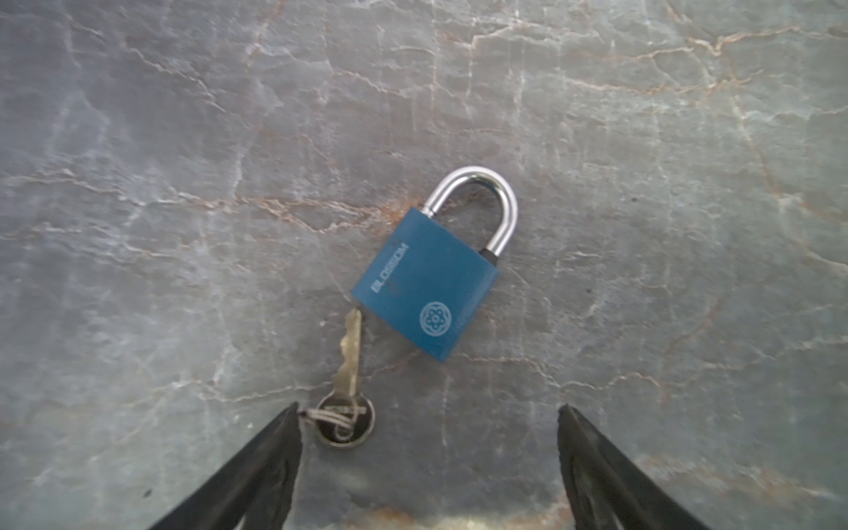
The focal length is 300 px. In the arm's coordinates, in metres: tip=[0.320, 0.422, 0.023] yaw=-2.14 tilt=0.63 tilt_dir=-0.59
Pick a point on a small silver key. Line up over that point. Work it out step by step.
Small silver key: pixel (346, 402)
Where the gripper would land: (425, 412)
Error right in the image ≈ -0.027 m
Error up in the image ≈ 0.004 m
Image right, in the arm's axes = (cos(yaw), sin(yaw)) = (cos(-2.14), sin(-2.14)) = (-0.539, -0.842)
Image up, in the arm's axes = (-sin(yaw), cos(yaw)) = (0.842, -0.539)
Move = error right × image right + error up × image up = -0.027 × (-0.539, -0.842) + 0.004 × (0.842, -0.539) = (0.018, 0.021) m
Target = tip + move = (0.320, 0.422) + (0.018, 0.021) = (0.338, 0.443) m
Length of the move = √(0.018² + 0.021²) = 0.028 m
Lined up to begin with (within 0.02 m)? 0.028 ≥ 0.02, so no
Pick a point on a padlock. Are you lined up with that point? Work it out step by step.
Padlock: pixel (425, 284)
Where the gripper would land: (425, 412)
Error right in the image ≈ 0.000 m
Error up in the image ≈ 0.041 m
Image right, in the arm's axes = (cos(yaw), sin(yaw)) = (cos(-2.14), sin(-2.14)) = (-0.539, -0.842)
Image up, in the arm's axes = (-sin(yaw), cos(yaw)) = (0.842, -0.539)
Move = error right × image right + error up × image up = 0.000 × (-0.539, -0.842) + 0.041 × (0.842, -0.539) = (0.035, -0.022) m
Target = tip + move = (0.320, 0.422) + (0.035, -0.022) = (0.355, 0.400) m
Length of the move = √(0.035² + (-0.022)²) = 0.041 m
Lined up (within 0.02 m)? 0.041 ≥ 0.02, so no
